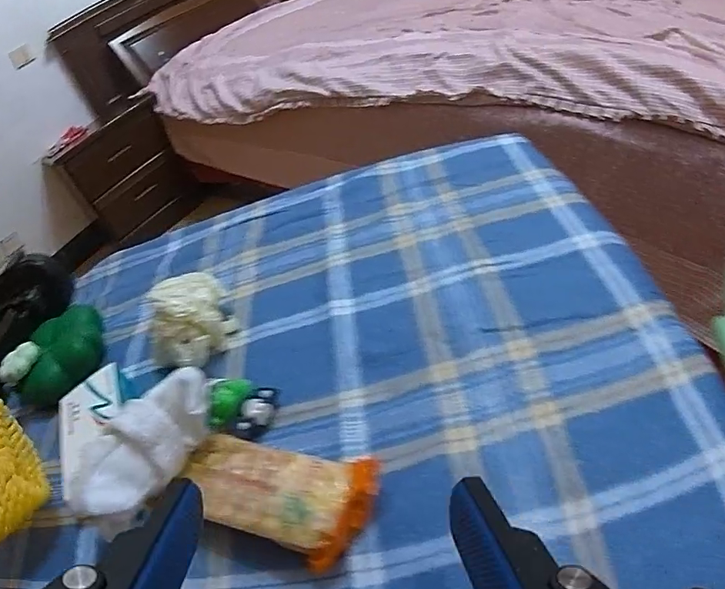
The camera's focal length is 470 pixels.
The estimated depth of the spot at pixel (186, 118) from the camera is 1.41 m.
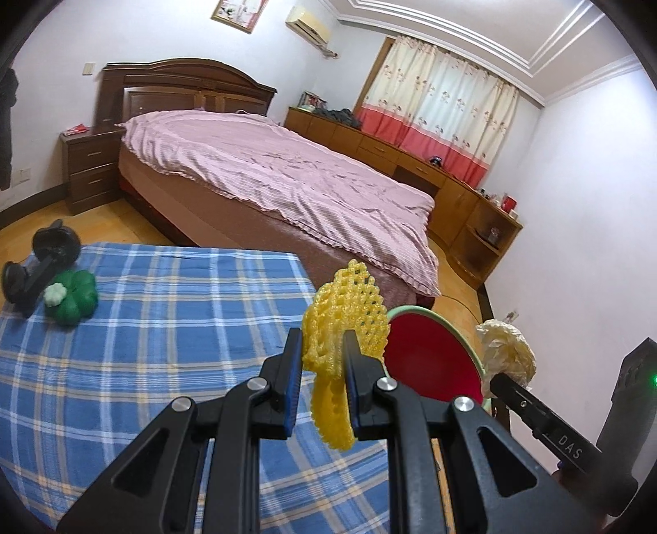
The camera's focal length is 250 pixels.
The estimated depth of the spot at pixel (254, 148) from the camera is 1.41 m.
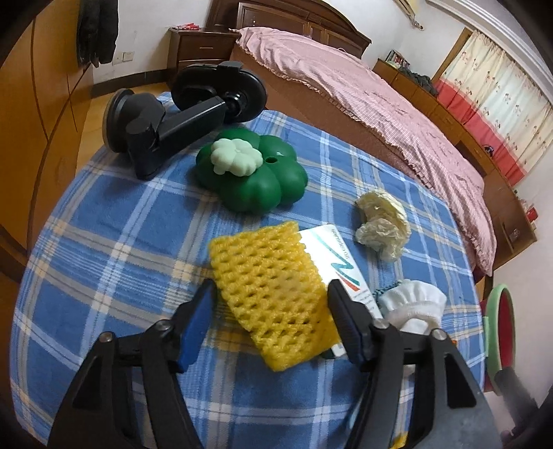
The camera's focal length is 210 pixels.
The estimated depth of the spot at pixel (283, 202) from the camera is 0.17 m.
